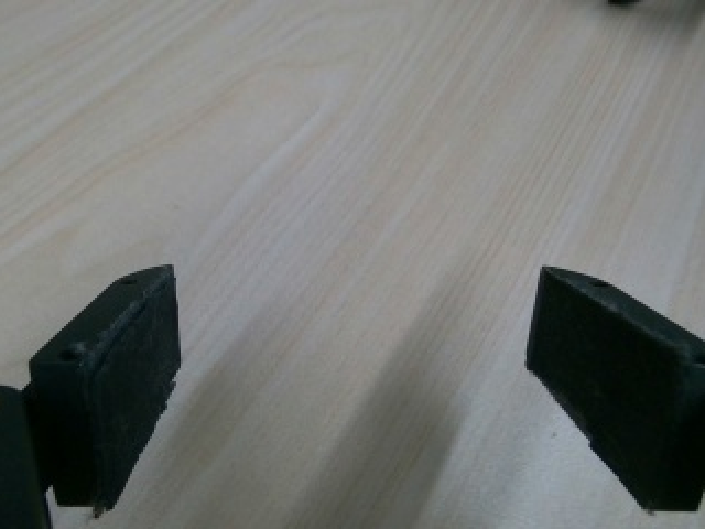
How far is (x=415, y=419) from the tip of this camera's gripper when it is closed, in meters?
0.036

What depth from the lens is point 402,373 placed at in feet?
0.415

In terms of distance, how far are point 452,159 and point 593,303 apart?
0.290 ft

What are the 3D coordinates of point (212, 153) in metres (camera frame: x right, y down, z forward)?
(-0.044, -0.035, 0.148)

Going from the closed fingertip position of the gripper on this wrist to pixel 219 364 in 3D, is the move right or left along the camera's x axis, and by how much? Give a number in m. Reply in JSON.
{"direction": "left", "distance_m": 0.034}

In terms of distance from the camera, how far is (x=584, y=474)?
12.2 centimetres

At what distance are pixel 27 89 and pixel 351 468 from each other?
0.508ft

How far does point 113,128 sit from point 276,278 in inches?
2.91

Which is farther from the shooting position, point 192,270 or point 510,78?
point 510,78

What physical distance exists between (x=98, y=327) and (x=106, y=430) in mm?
15

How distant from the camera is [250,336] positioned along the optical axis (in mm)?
124

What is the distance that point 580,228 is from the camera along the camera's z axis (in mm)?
157

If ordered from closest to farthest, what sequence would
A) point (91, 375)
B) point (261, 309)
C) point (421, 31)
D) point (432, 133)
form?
point (91, 375), point (261, 309), point (432, 133), point (421, 31)

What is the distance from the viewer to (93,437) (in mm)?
62

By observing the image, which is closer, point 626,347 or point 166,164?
point 626,347

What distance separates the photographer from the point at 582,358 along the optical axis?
3.42 inches

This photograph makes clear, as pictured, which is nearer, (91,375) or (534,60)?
(91,375)

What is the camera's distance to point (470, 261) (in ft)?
0.475

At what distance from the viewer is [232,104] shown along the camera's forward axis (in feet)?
0.521

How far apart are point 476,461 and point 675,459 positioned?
0.182ft

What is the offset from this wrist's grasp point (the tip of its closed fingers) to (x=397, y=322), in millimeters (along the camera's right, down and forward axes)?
(12, 8, 19)

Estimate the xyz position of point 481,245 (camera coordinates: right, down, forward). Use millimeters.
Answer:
(38, -6, 148)

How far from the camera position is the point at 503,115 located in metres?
0.175

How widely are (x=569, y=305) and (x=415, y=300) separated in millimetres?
51

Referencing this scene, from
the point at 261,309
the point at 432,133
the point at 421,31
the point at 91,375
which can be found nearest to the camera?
the point at 91,375

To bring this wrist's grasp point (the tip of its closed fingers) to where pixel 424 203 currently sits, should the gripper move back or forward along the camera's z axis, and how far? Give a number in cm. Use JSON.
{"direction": "forward", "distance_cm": 3.8}

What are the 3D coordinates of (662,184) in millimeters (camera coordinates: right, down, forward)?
(104, -27, 170)
